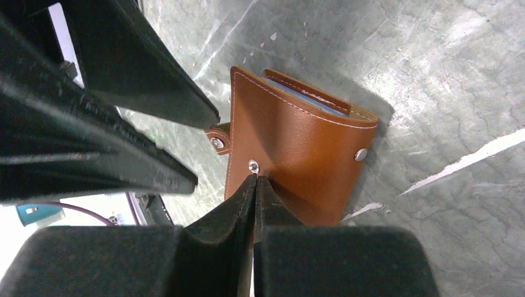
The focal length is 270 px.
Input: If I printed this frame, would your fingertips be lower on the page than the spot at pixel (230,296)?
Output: No.
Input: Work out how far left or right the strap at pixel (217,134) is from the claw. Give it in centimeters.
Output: 2.5 cm to the left.
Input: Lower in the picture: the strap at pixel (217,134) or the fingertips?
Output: The fingertips.
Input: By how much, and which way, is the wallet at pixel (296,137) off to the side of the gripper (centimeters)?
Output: 1.9 cm to the right.
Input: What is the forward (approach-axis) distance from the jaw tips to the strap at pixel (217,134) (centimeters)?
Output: 3.2 cm.
